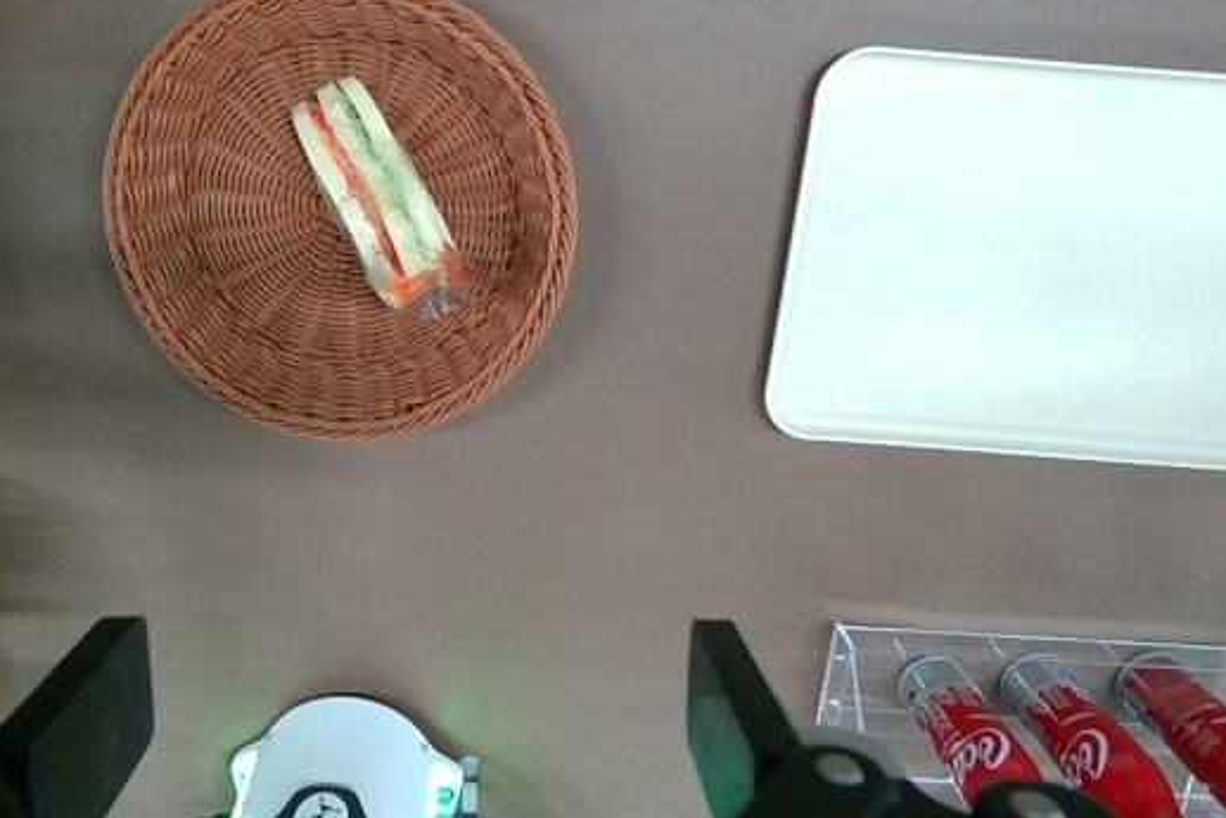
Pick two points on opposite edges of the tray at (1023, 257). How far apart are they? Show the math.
Real size ~ 27.1 cm
Opposite edges: (1003, 454), (1032, 59)
Size in pixels = sqrt((1032 - 1003)**2 + (454 - 59)**2) = 396 px
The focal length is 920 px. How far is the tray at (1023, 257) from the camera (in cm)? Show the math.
Depth = focal length * real size / size in pixels = 920 * 27.1 / 396 = 63.0 cm
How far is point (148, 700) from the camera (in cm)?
15.3
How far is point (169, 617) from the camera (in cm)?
71.8
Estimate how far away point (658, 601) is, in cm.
70.1
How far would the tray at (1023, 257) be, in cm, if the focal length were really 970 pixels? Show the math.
Depth = focal length * real size / size in pixels = 970 * 27.1 / 396 = 66.4 cm
